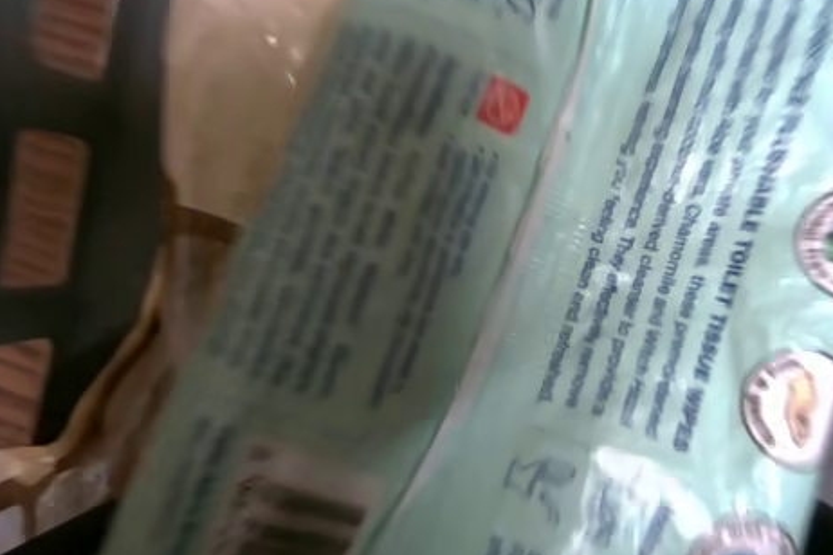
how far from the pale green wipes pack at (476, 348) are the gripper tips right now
46 mm
